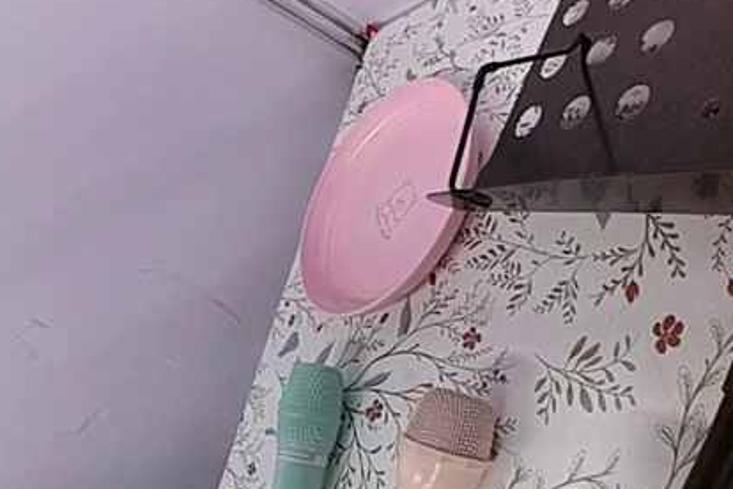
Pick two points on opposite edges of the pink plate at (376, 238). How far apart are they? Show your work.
Physical size ≈ 19.6 cm
Edges: (334, 314), (448, 84)
Size in the image = √((448 - 334)² + (314 - 84)²) = 257 px
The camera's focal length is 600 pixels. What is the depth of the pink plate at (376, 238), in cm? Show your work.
Depth = focal length · physical size / size in the image = 600 · 19.6 / 257 = 45.8 cm
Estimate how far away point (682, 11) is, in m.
0.224
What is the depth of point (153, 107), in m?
0.602
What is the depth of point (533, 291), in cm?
32.2
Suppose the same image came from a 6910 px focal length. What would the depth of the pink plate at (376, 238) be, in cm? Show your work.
Depth = focal length · physical size / size in the image = 6910 · 19.6 / 257 = 527.0 cm
